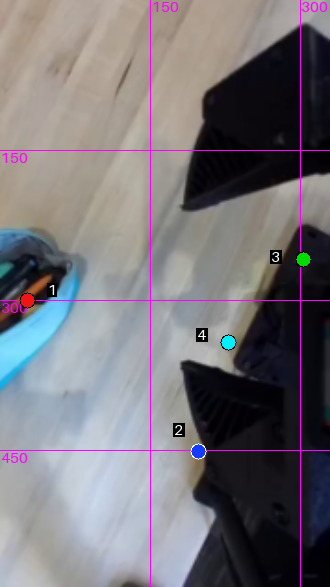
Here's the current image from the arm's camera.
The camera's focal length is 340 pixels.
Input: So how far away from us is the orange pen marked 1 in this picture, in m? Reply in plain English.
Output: I'd estimate 0.37 m.
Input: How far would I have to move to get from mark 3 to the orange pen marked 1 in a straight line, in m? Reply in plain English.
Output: That's roughly 0.33 m.
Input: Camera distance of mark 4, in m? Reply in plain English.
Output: Somewhere near 0.42 m.
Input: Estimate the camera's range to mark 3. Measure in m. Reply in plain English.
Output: The camera is 0.42 m from mark 3.
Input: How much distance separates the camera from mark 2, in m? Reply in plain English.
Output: 0.42 m or so.
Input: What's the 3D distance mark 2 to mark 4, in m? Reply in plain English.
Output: That's roughly 0.14 m.
